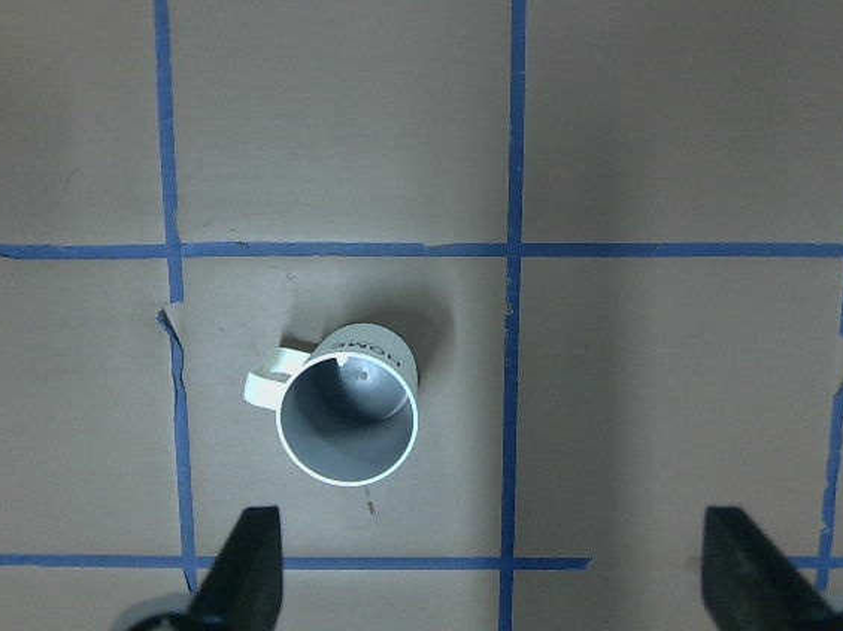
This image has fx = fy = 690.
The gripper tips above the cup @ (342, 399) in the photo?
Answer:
No.
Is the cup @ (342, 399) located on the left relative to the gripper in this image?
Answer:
Yes.
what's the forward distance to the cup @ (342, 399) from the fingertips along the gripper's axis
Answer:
About 0.342 m along the axis.
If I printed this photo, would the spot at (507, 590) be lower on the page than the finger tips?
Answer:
Yes.
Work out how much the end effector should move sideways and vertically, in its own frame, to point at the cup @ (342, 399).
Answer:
Shift 0.080 m left and 0.070 m down.
